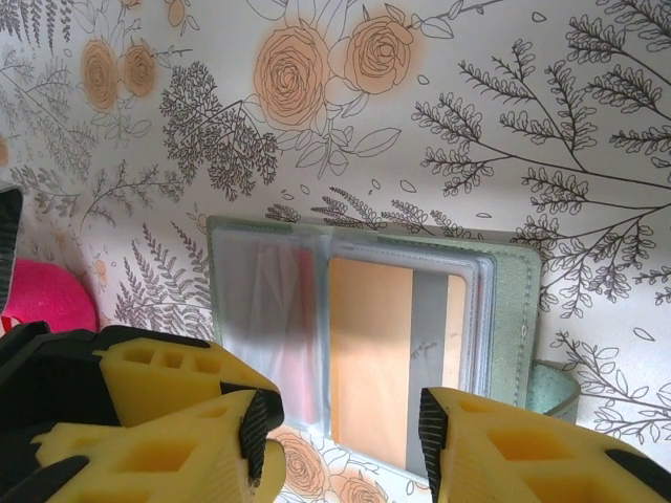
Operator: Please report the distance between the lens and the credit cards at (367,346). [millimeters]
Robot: 173 mm
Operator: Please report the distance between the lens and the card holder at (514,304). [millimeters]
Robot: 139 mm
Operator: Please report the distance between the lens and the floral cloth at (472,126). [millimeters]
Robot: 134 mm
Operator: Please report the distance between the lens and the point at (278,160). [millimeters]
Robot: 182 mm
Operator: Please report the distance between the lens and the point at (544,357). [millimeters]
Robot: 137 mm
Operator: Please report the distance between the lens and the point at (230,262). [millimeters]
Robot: 211 mm
